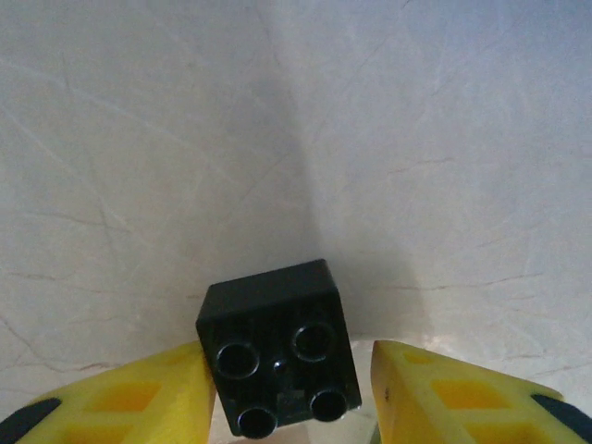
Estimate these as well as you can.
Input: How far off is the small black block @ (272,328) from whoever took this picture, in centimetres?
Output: 7.9
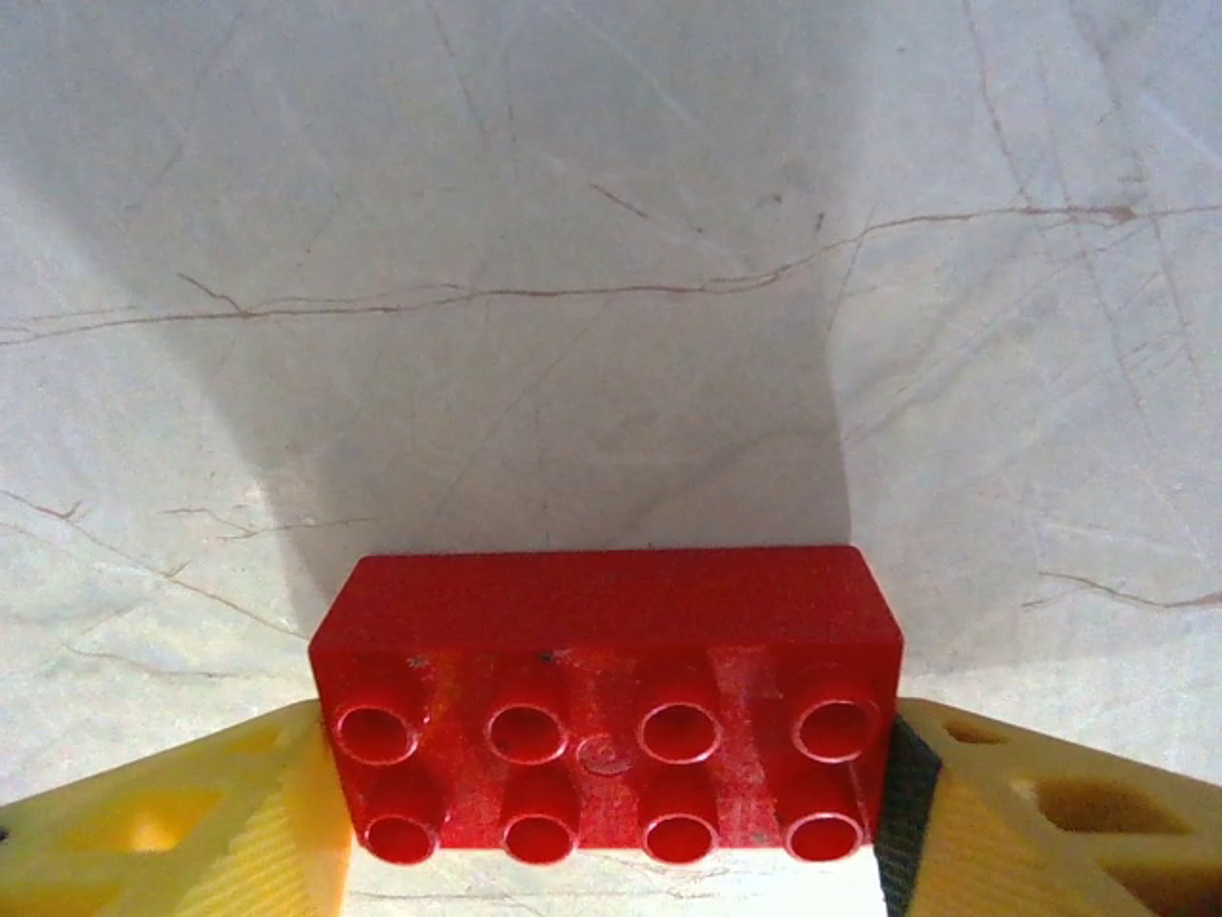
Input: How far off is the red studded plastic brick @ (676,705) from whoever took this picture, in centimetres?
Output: 7.6
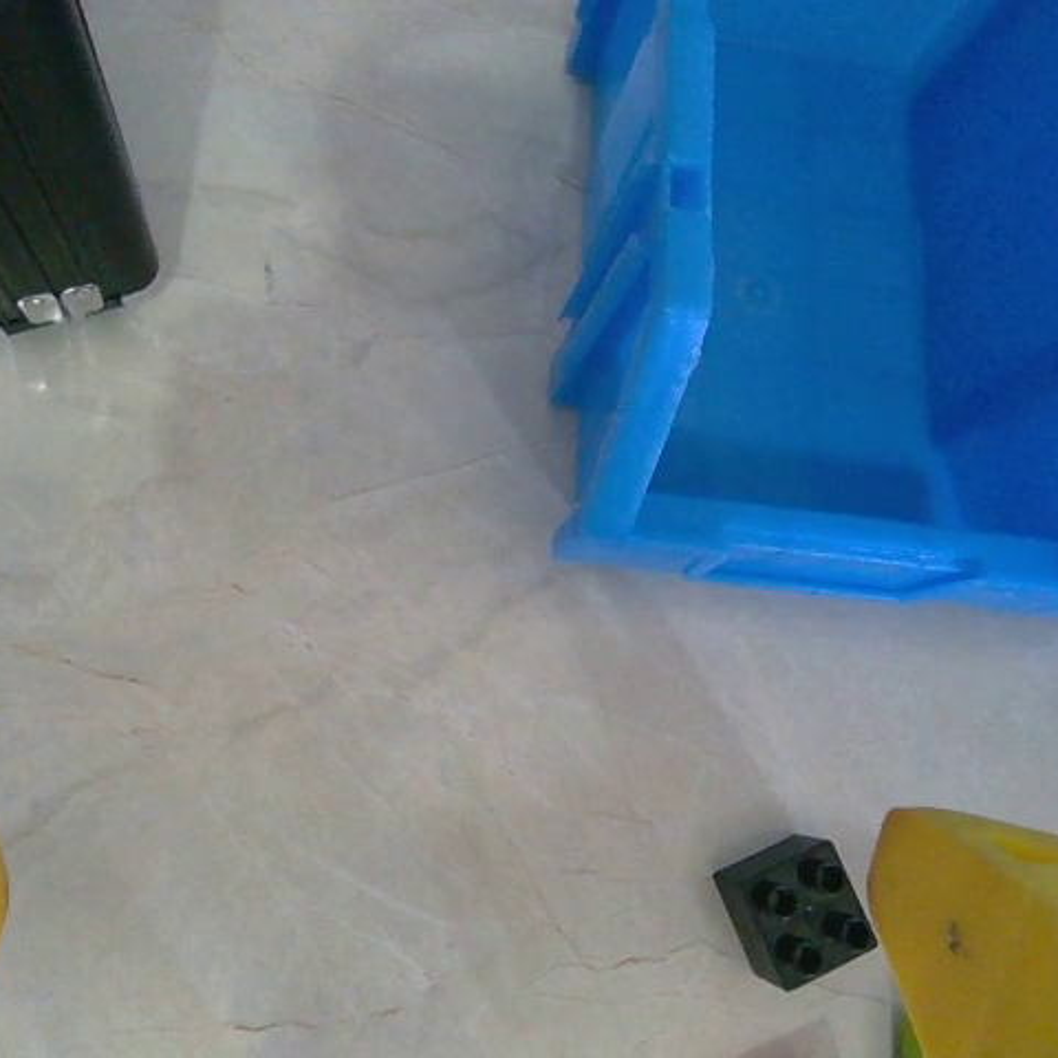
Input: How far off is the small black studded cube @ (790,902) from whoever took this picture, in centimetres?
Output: 24.5
